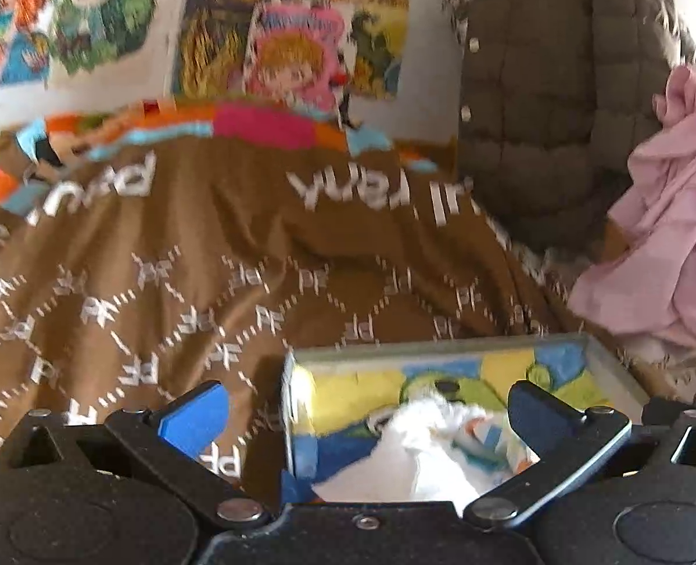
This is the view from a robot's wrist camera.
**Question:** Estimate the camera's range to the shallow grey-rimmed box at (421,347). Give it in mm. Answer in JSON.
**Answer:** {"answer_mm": 438}

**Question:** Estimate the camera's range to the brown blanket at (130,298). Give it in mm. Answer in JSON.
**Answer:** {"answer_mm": 376}

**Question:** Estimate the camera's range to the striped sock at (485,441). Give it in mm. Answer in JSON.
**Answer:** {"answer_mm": 303}

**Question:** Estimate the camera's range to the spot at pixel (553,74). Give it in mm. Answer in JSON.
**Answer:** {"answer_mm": 623}

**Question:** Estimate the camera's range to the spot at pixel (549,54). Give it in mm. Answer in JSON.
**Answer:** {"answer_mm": 616}

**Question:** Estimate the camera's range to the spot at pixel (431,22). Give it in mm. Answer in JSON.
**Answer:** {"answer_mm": 921}

